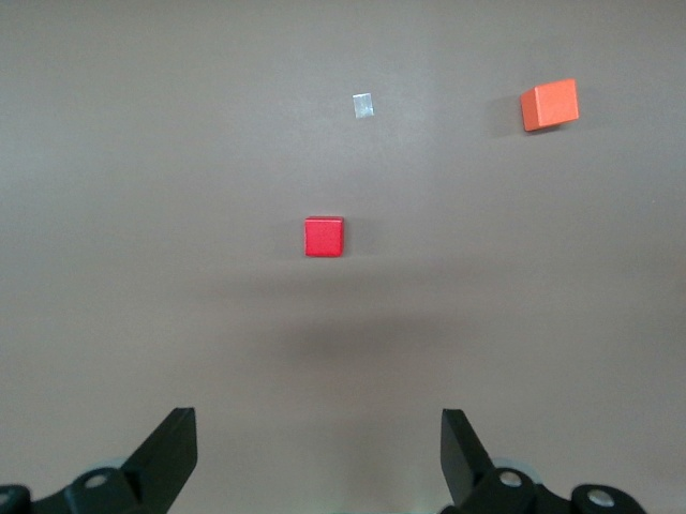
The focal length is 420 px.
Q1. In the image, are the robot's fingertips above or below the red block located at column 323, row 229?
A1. Below

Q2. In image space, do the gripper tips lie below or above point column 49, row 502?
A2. Above

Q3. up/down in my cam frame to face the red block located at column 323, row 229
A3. Up

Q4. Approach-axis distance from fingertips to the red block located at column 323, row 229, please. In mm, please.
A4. About 386 mm

